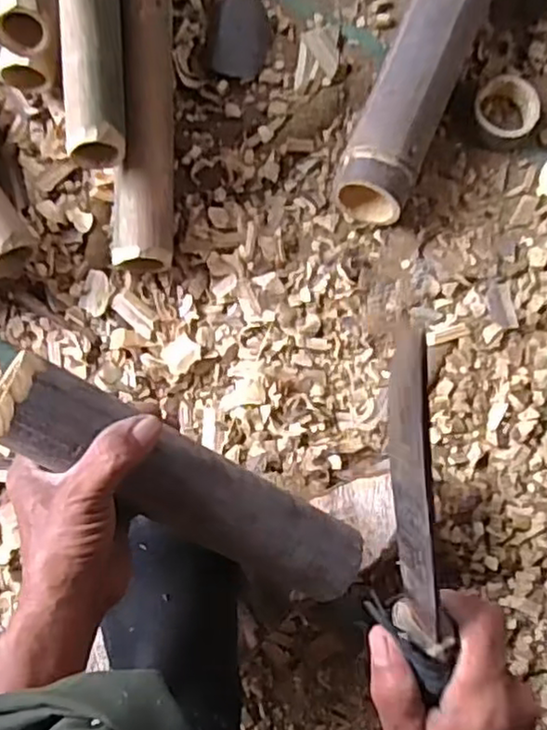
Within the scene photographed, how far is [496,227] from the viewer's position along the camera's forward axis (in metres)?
0.63

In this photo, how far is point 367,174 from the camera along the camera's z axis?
56.6 centimetres

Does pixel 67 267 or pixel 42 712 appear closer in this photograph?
pixel 42 712

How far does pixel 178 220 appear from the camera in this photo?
1.972 ft

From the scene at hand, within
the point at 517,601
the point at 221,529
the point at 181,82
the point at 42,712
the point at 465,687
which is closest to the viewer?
the point at 42,712

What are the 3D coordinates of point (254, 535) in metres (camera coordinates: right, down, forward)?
(-0.012, 0.112, 0.428)

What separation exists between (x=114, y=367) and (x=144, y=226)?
0.376ft

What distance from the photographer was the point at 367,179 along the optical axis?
56.7 cm

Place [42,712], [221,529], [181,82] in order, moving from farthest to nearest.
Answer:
[181,82] > [221,529] > [42,712]

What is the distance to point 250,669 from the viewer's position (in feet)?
1.74

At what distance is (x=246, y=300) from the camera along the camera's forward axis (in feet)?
1.93

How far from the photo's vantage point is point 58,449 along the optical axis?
0.38 m

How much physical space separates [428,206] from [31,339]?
0.36 metres

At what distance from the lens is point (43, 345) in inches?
22.44

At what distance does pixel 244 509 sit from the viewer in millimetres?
424

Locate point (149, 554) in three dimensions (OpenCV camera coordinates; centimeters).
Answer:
(-9.3, 14.1, 47.9)

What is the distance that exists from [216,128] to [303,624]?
0.43m

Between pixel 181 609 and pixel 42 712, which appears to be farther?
pixel 181 609

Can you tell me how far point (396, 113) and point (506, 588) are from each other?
38.9 centimetres

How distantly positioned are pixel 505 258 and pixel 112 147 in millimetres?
334

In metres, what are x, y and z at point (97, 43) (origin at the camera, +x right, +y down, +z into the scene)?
(-0.130, -0.227, 0.528)

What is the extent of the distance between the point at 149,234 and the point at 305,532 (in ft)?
0.87

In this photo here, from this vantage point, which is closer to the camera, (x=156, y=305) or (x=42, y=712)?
(x=42, y=712)
